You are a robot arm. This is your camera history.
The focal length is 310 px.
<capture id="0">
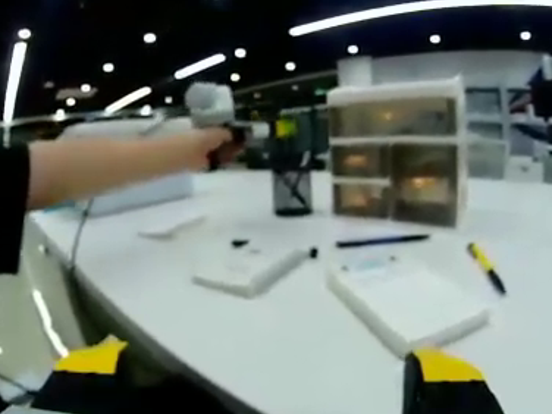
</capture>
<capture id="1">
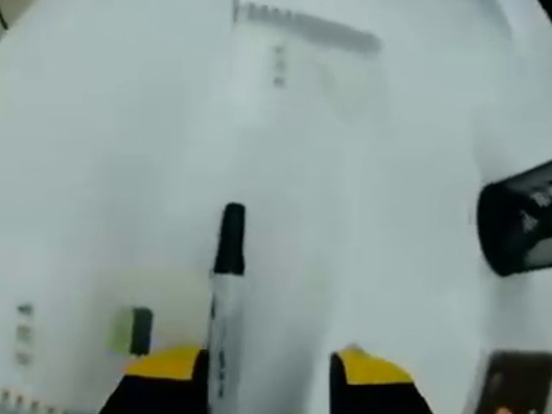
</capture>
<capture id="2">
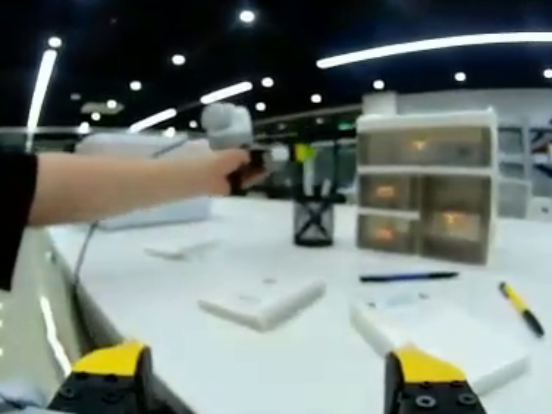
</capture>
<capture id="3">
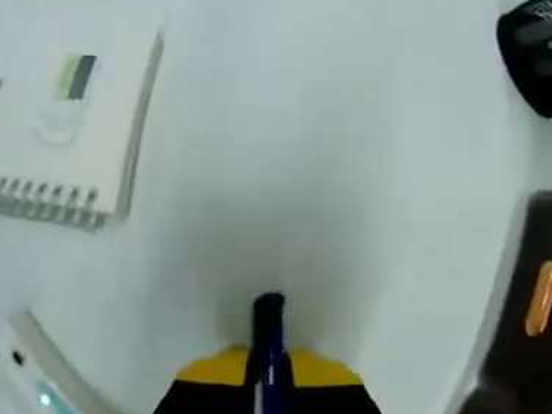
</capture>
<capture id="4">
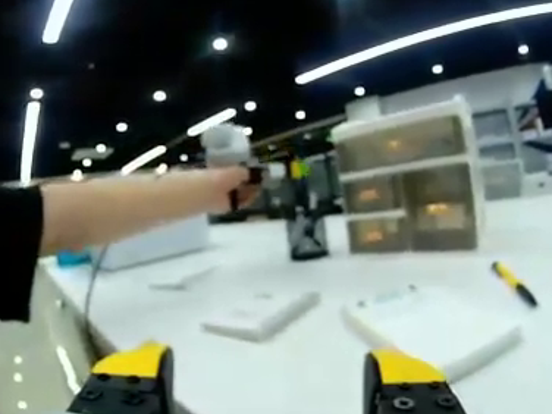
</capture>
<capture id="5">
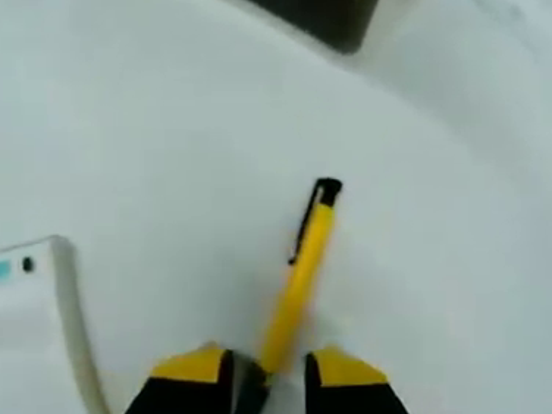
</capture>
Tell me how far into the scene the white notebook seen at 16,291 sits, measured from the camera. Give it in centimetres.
10.4 centimeters
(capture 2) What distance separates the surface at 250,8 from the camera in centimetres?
298.2 centimeters
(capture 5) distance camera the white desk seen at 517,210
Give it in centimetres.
13.7 centimeters
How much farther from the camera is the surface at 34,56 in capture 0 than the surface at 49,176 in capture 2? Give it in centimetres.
307.5 centimeters
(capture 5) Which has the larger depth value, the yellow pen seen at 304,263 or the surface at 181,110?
the surface at 181,110
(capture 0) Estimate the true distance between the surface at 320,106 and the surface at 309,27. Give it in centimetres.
181.6 centimeters
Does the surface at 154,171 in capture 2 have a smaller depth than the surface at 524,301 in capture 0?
no
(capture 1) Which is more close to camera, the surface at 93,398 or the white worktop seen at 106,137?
the surface at 93,398
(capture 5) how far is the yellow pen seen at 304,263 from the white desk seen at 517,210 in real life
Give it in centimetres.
12.7 centimeters
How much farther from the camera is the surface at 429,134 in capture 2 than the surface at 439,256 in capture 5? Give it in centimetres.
28.0 centimeters
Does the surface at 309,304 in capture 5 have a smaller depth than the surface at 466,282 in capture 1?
yes
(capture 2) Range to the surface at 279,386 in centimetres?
17.1 centimeters
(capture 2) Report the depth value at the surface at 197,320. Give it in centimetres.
26.3 centimeters
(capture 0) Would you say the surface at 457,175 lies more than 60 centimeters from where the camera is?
no
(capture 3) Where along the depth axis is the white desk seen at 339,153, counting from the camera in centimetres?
12.5 centimeters
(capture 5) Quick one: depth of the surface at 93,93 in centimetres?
14.5 centimeters
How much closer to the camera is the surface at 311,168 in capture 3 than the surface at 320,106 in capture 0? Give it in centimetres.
525.3 centimeters
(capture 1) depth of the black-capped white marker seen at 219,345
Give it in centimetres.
12.1 centimeters
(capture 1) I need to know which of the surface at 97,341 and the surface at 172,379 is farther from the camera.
the surface at 97,341
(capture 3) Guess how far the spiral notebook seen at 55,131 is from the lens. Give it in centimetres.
9.9 centimeters
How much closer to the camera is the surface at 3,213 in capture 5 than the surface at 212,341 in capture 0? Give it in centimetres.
9.1 centimeters
